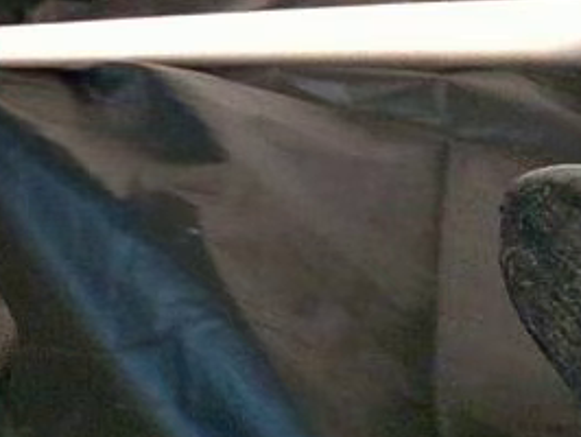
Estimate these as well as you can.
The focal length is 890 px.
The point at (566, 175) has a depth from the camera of 3.8 in.
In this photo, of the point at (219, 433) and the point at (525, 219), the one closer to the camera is the point at (525, 219).
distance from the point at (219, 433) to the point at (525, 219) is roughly 6.5 in
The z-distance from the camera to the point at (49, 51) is 20.3 in.
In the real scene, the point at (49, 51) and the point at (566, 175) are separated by 18.3 in, point to point.
